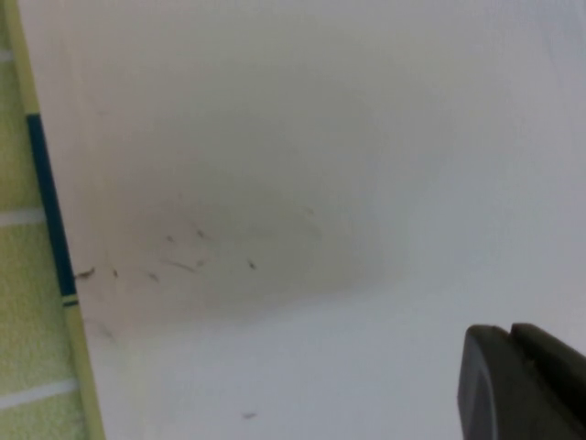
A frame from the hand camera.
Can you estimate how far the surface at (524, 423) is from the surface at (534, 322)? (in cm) 15.5
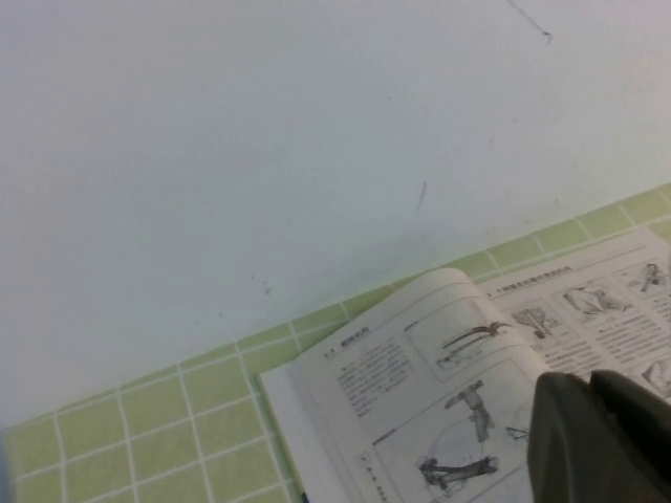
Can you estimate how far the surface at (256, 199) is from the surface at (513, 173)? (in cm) 23.0
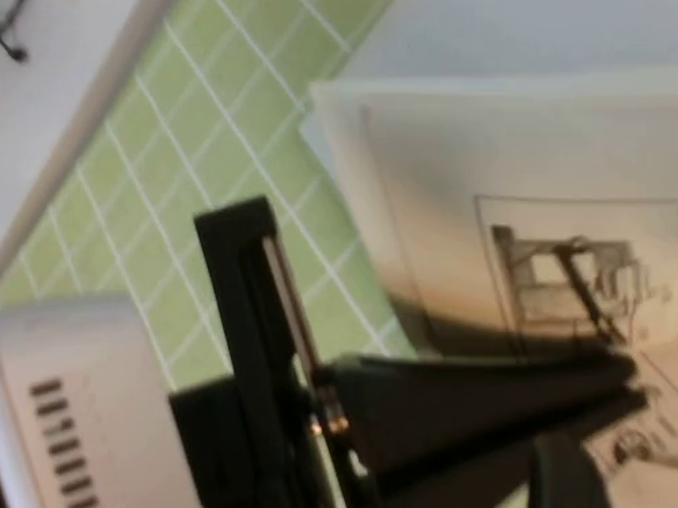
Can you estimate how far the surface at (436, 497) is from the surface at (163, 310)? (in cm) 32.6
